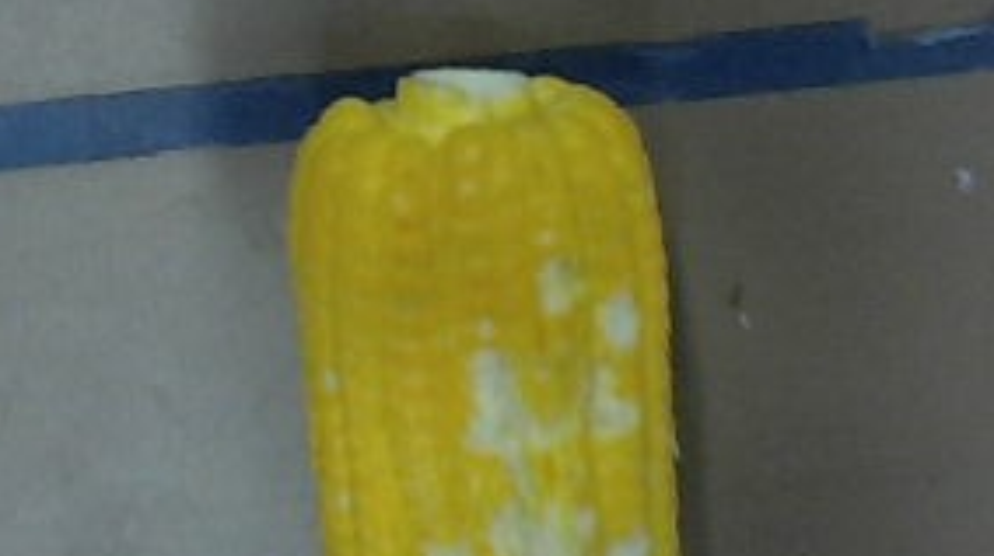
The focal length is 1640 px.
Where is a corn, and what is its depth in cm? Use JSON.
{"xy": [474, 218], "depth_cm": 20.7}
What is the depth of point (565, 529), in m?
0.215
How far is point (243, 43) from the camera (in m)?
0.250
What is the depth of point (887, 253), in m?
0.259
